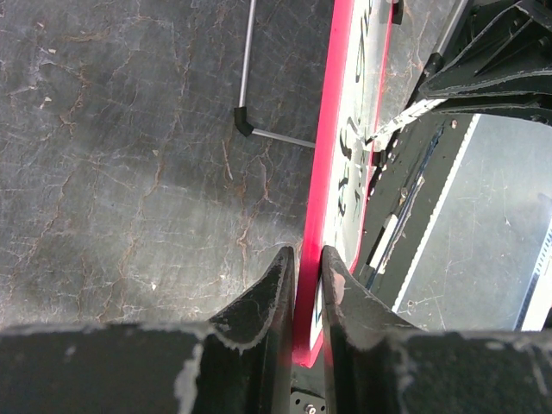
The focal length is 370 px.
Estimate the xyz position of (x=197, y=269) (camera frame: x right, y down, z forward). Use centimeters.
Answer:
(-6.6, 5.3, 32.6)

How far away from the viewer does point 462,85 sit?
0.811 ft

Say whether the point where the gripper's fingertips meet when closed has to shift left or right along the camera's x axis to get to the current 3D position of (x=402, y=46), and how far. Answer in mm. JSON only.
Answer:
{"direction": "right", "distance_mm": 136}

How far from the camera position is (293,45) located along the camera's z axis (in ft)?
1.15

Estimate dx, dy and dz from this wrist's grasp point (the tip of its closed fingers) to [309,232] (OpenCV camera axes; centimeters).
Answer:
(-0.1, -1.1, -2.4)

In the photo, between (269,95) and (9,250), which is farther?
(269,95)

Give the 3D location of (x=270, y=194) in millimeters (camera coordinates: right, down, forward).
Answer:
(-5, -12, 354)

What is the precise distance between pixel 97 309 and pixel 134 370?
0.951 feet

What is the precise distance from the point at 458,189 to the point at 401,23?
0.24 m

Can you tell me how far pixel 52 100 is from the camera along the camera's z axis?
0.26 metres

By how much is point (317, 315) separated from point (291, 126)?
0.25 meters

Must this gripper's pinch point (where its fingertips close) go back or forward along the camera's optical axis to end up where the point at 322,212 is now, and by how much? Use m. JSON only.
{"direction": "back", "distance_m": 0.025}

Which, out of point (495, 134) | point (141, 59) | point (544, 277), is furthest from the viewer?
point (544, 277)

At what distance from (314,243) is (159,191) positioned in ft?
0.68

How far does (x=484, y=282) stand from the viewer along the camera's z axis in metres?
0.57

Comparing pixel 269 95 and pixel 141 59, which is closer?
pixel 141 59

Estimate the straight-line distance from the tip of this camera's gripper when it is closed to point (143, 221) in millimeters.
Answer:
189

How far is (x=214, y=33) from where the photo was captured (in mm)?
310

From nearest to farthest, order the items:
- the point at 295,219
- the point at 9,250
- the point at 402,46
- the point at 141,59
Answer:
1. the point at 9,250
2. the point at 141,59
3. the point at 295,219
4. the point at 402,46

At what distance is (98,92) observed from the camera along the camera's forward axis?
0.27 m

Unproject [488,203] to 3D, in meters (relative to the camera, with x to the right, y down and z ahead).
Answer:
(0.335, -0.005, 0.556)

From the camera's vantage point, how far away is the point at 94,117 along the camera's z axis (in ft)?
0.90

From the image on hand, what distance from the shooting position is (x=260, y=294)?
9.7cm

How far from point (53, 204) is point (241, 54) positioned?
0.19 m

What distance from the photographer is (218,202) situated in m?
0.33

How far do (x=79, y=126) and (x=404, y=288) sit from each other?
395 millimetres

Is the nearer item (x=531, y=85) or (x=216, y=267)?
(x=531, y=85)
